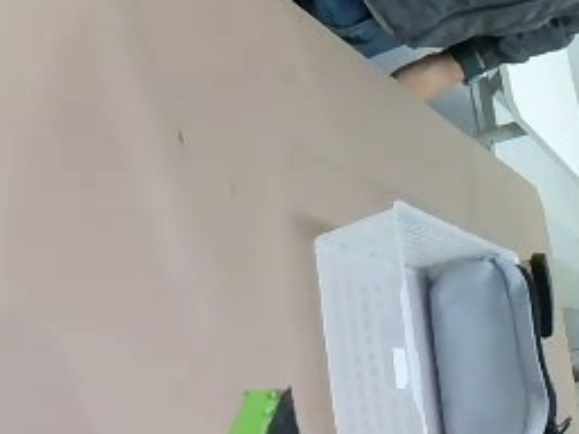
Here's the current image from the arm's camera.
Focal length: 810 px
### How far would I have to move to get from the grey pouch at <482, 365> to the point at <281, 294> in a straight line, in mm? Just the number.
231

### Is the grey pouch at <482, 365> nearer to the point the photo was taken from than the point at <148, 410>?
No.

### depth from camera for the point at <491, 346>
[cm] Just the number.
69.6

